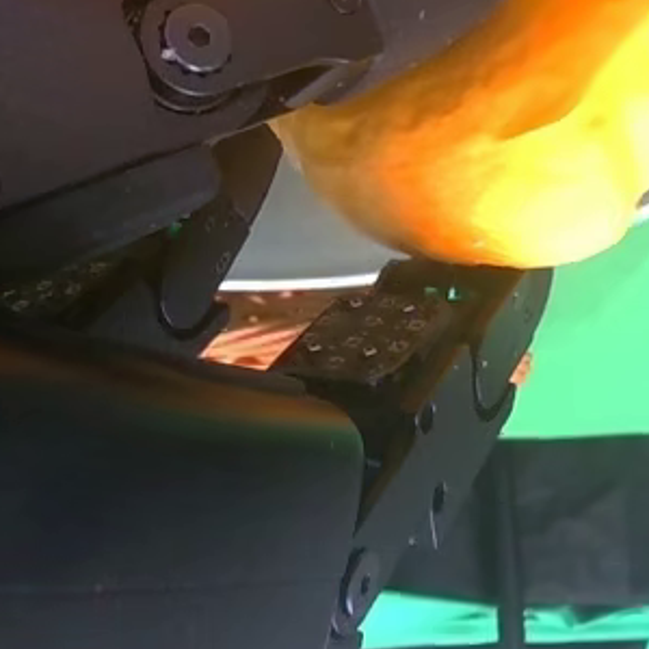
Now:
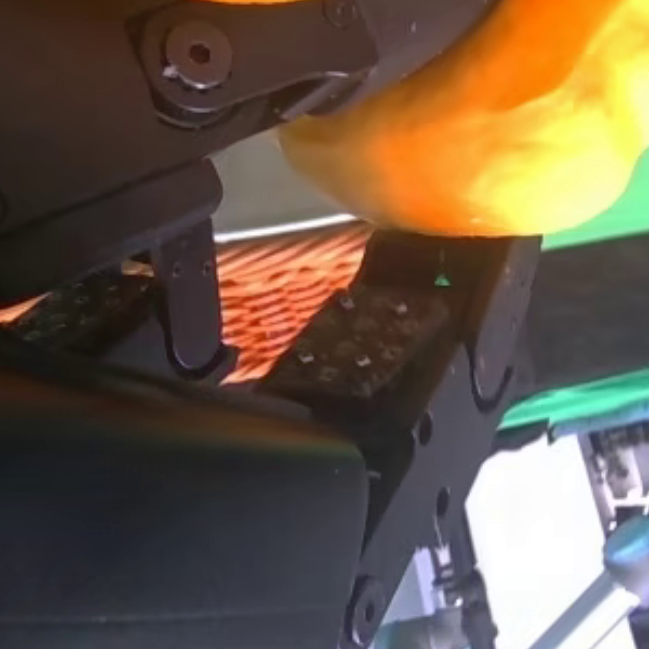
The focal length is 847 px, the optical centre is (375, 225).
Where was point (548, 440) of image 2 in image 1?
out of view
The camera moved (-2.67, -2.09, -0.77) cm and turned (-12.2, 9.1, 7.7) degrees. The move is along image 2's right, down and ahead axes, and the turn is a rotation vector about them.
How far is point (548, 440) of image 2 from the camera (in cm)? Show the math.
In image 1: out of view, so can't triangulate
Depth by eye ≈ 178.3 cm
